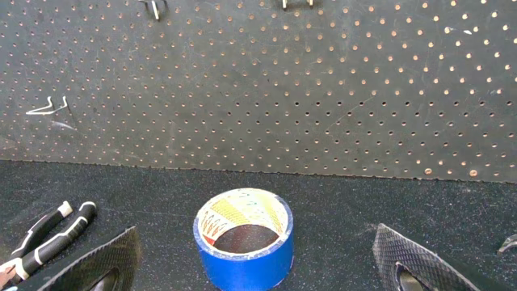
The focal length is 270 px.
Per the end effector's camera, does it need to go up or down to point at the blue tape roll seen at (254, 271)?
down
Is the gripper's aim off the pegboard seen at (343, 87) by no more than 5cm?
no
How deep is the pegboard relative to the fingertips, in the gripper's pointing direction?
23.8cm
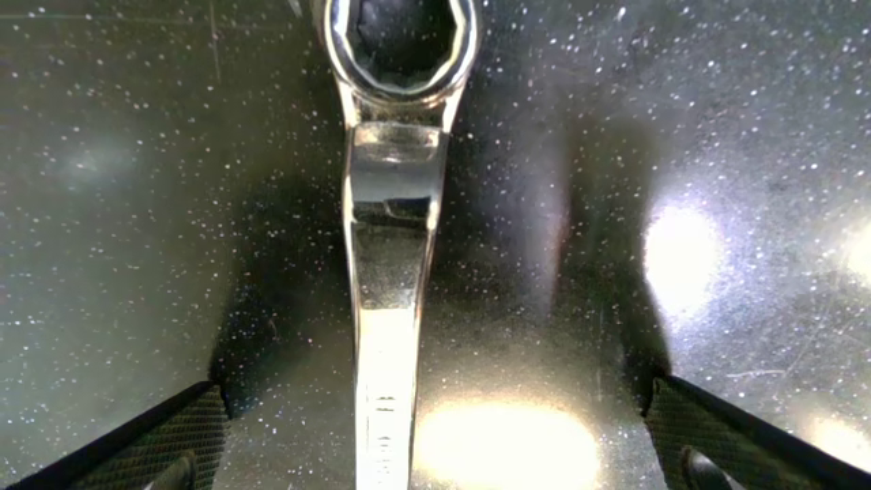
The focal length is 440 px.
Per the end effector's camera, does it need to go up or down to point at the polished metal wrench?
up
